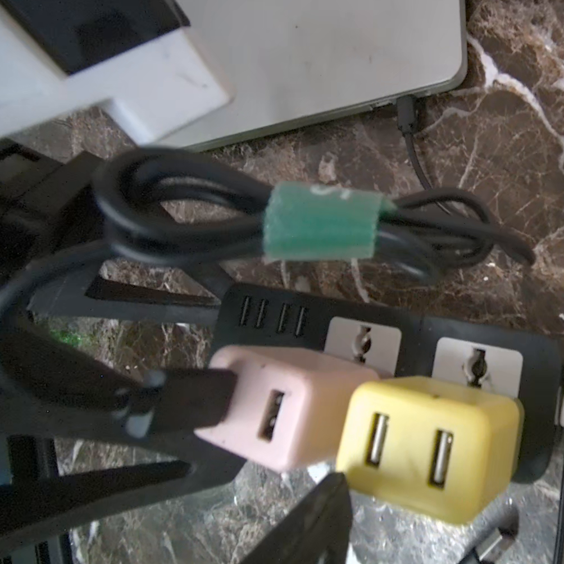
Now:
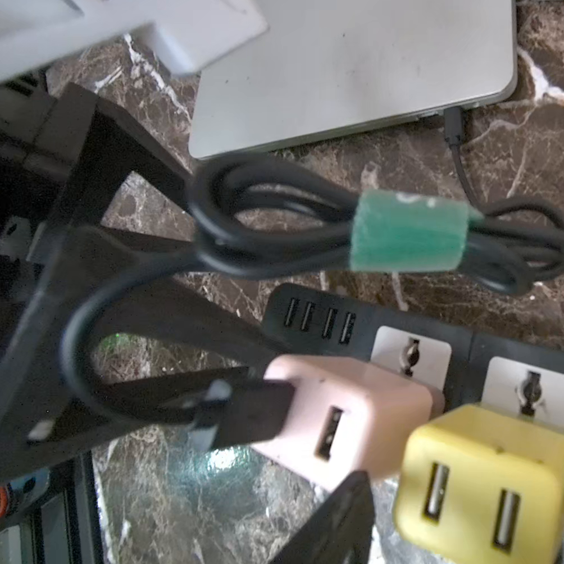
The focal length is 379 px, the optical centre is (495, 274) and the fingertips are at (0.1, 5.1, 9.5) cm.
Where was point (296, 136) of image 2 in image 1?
[253, 129]
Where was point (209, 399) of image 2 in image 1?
[145, 386]
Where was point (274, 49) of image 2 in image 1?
[229, 45]
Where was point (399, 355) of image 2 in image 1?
[352, 344]
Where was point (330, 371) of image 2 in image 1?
[271, 357]
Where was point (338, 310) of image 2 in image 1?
[291, 305]
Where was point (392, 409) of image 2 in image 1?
[334, 388]
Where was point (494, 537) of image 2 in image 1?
[430, 476]
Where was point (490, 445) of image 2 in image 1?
[427, 393]
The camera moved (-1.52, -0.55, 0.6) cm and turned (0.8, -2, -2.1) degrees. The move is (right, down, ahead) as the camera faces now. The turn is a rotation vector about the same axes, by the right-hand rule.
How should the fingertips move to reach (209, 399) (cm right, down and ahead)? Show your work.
In image 1: (145, 386)
Lens distortion: small
Corrected for the turn = (145, 386) rotated by (-0.8, 2, 2.1) degrees = (164, 376)
Parallax in x = 164 - 209 = -45 px
Pixels from centre = 164 - 495 = -331 px
Depth = (focal length × move right - pixels from centre × move ahead) / parallax = (379 × (-1.52) - (-331) × 0.6) / (-45) = (-576.08 - (-198.6)) / (-45) = -377.48 / (-45) = 8.4 cm
Right of the camera ≈ -6.4 cm
Down from the camera ≈ 2.6 cm
From the fingertips = (right, down, depth) - fingertips = (-6.4, 2.6, 8.4) - (0.1, 5.1, 9.5) = (-6.5, -2.5, -1.1) cm
Would closing now pinch that exact spot? no
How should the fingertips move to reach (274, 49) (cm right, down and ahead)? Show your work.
In image 1: (229, 45)
Lens distortion: small, but non-square pixels can throw off triangulation
Depth ≈ 23.1 cm
Right of the camera ≈ -13.5 cm
Down from the camera ≈ -12.8 cm
From the fingertips = (right, down, depth) - fingertips = (-13.5, -12.8, 23.1) - (0.1, 5.1, 9.5) = (-13.6, -17.9, 13.6) cm
Would closing now pinch that exact spot? no
